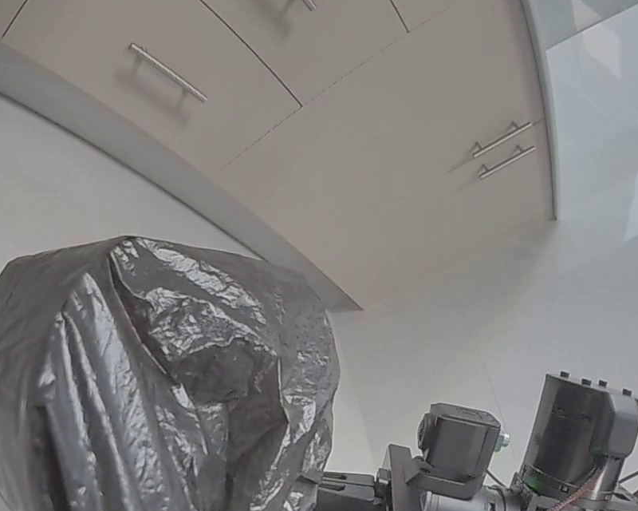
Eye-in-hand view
**If I'm looking through this camera, how far away is pixel (x=83, y=306)?
A) 5.9 centimeters
B) 1.9 centimeters
C) 3.4 centimeters
D) 10.4 centimeters**
A

**What depth does the camera see pixel (x=392, y=76) at?
A) 28.7 centimeters
B) 40.2 centimeters
C) 78.9 centimeters
D) 56.4 centimeters**
C

**If I'm looking through this camera, how far away is pixel (x=93, y=451)?
A) 10.0 centimeters
B) 4.7 centimeters**
B

**How far is pixel (x=304, y=191) from where the picture was taken?
A) 176.2 centimeters
B) 94.8 centimeters**
B

**Say which is nearer to the lens: pixel (x=281, y=233) or pixel (x=178, y=13).
A) pixel (x=178, y=13)
B) pixel (x=281, y=233)**
A

